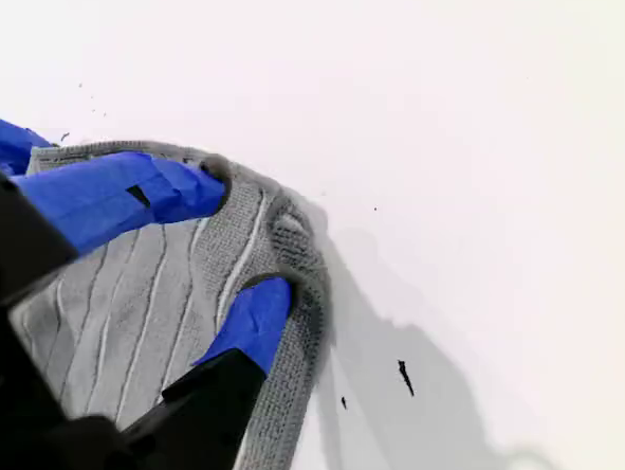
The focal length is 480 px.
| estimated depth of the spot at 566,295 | 4.3 in |
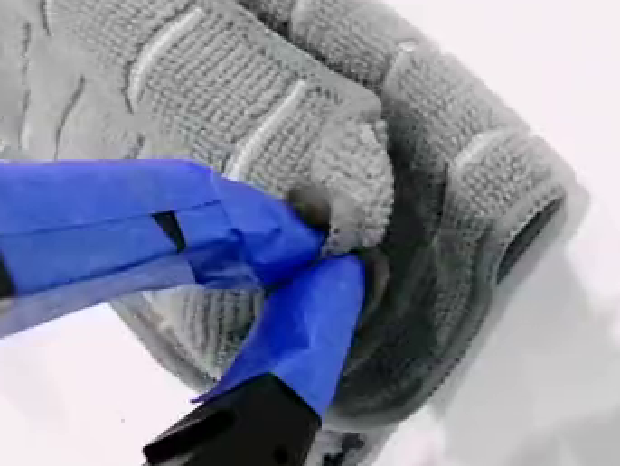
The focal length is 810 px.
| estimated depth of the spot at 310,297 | 5.0 in |
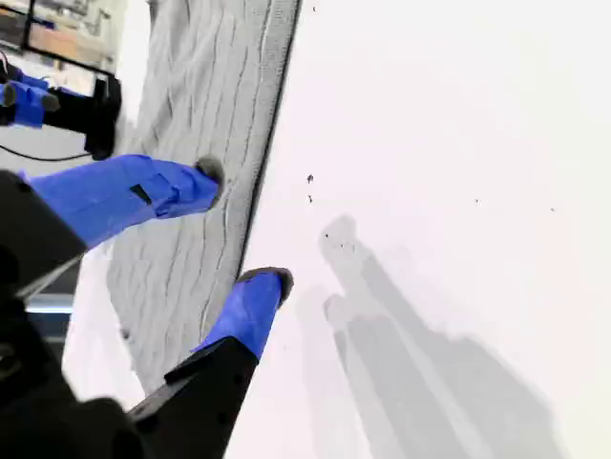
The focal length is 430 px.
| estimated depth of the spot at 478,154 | 4.2 in |
